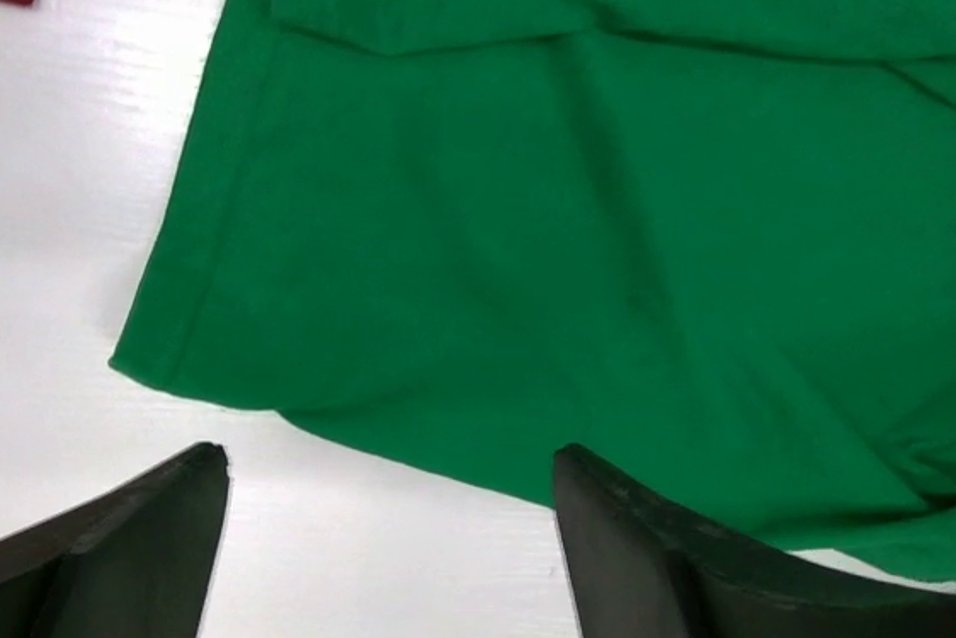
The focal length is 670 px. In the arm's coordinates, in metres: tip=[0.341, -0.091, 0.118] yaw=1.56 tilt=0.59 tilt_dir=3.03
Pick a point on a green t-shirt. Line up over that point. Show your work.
Green t-shirt: pixel (500, 213)
Where the gripper would land: (383, 344)
Offset right in the image ≈ 0.043 m
Offset up in the image ≈ 0.046 m
Image right, in the arm's axes = (cos(yaw), sin(yaw)) = (cos(1.56), sin(1.56)) = (0.011, 1.000)
Image up, in the arm's axes = (-sin(yaw), cos(yaw)) = (-1.000, 0.011)
Move = offset right × image right + offset up × image up = 0.043 × (0.011, 1.000) + 0.046 × (-1.000, 0.011) = (-0.046, 0.044) m
New position = tip + move = (0.341, -0.091) + (-0.046, 0.044) = (0.295, -0.047) m
Length of the move = √((-0.046)² + 0.044²) = 0.064 m
Lined up before the move (within 0.02 m)? 0.064 ≥ 0.02, so no
